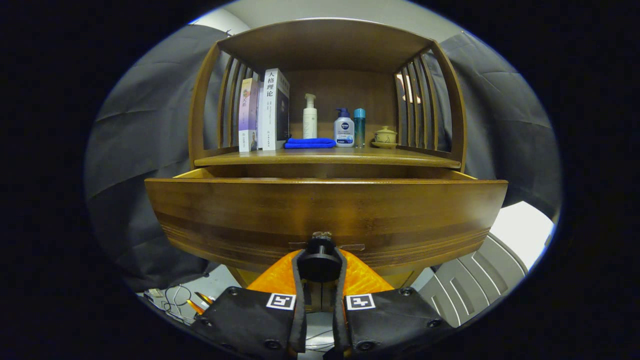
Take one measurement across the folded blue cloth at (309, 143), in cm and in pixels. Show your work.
True size ≈ 13.4 cm
Endpoints: (285, 143), (336, 143)
Size in the image = 336 - 285 = 51 px
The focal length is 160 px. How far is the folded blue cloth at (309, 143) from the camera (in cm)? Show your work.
Depth = focal length · true size / size in the image = 160 · 13.4 / 51 = 42.0 cm
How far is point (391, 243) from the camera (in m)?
0.154
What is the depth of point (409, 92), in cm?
39.8
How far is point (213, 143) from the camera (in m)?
0.701
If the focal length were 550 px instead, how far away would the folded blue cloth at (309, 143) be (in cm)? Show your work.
Depth = focal length · true size / size in the image = 550 · 13.4 / 51 = 144.5 cm
